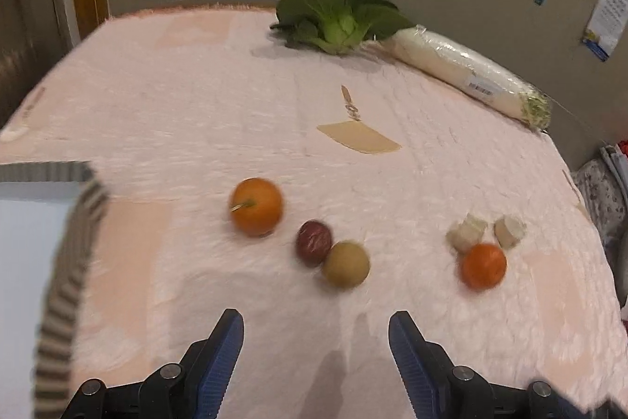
Input: To move the wrapped white radish farther from the frame's centre, would a left or right pan of the camera help?
Output: left
Input: Would moving the tan round fruit at (x=346, y=265) a bit to the right, as the camera sees it, bring it sideways closer to the wrapped white radish?
Output: yes
Input: Is it true that the part of the striped box at (x=71, y=270) is anywhere but the right half of the image?
Output: yes
Input: To keep the part of the striped box at (x=71, y=270) in view, which half of the photo should you cover, the left or right?
Output: right
